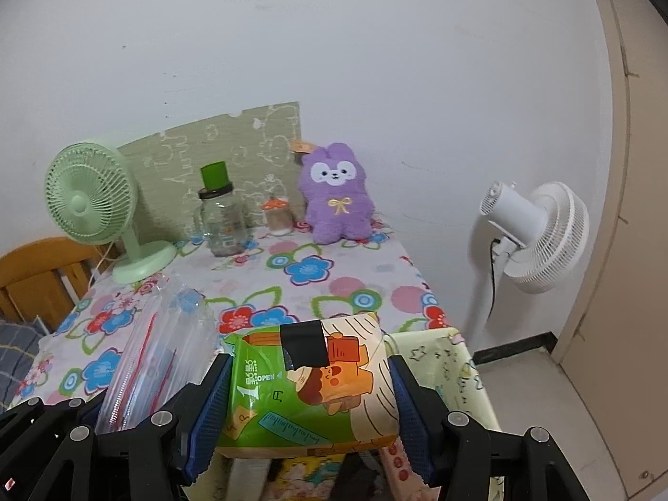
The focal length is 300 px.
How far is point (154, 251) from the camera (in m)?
0.617
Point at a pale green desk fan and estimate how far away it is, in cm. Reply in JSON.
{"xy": [90, 187], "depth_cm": 39.6}
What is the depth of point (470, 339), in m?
0.869
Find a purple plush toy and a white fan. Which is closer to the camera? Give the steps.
Purple plush toy: at (332, 181), depth ≈ 54.4 cm
White fan: at (545, 228), depth ≈ 49.3 cm
Comparison: 49.3 < 54.4
Answer: white fan
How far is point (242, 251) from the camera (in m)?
0.590
